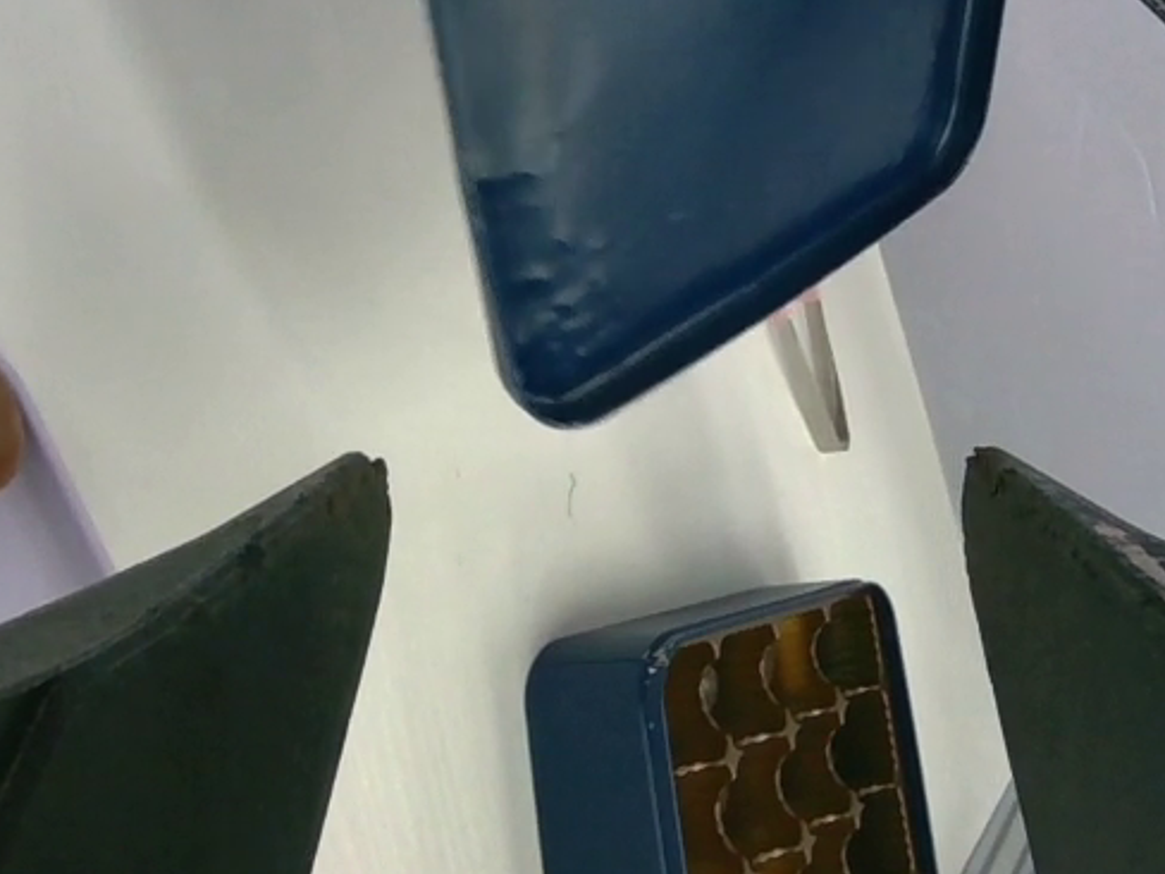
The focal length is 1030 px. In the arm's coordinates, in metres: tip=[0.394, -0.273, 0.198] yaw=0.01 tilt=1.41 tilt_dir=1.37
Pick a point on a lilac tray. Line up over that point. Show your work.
Lilac tray: at (17, 555)
Going straight down, the gripper lands at: (83, 603)
Error right in the image ≈ -0.019 m
Error up in the image ≈ 0.009 m
Image right, in the arm's axes = (cos(yaw), sin(yaw)) = (cos(0.01), sin(0.01)) = (1.000, 0.010)
Image up, in the arm's axes = (-sin(yaw), cos(yaw)) = (-0.010, 1.000)
Move = error right × image right + error up × image up = -0.019 × (1.000, 0.010) + 0.009 × (-0.010, 1.000) = (-0.019, 0.009) m
Target = tip + move = (0.394, -0.273) + (-0.019, 0.009) = (0.375, -0.264) m
Distance to move = √((-0.019)² + 0.009²) = 0.021 m
Lined up already (within 0.02 m)? 0.021 ≥ 0.02, so no
